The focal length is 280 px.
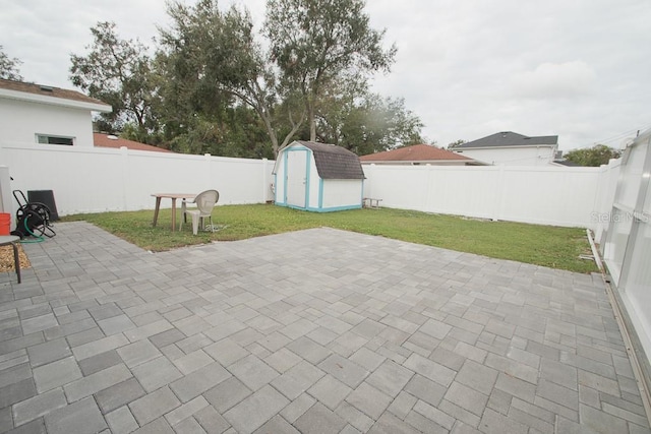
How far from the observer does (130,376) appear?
1883 mm

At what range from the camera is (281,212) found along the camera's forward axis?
395 inches

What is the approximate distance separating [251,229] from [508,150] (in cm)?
2863

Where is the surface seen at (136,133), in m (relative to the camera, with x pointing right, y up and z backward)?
(-16.56, 7.32, -24.16)

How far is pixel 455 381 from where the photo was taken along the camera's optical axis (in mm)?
1970

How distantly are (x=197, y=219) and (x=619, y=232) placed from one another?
7.59m

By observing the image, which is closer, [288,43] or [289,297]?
[289,297]

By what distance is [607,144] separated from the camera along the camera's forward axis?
38875 millimetres

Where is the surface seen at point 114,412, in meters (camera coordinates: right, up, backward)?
(-1.22, -1.13, -1.59)

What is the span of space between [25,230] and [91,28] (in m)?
25.4

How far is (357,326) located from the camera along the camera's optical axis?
2670mm

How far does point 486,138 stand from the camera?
29.0 meters

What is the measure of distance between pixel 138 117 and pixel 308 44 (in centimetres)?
1886

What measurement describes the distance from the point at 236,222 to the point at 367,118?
2169 centimetres

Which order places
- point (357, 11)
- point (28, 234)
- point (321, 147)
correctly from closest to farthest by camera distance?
1. point (28, 234)
2. point (321, 147)
3. point (357, 11)

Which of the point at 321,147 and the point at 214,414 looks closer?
the point at 214,414

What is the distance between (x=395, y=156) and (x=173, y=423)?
18.8 m

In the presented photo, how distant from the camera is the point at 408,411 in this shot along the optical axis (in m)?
1.69

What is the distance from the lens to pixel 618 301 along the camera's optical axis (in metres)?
3.45

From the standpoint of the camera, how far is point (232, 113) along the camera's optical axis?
20.5 metres

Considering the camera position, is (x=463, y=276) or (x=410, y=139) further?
(x=410, y=139)

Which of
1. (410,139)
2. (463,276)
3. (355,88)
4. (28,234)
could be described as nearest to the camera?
(463,276)

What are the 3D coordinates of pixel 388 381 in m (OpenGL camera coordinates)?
(0.44, -1.16, -1.94)
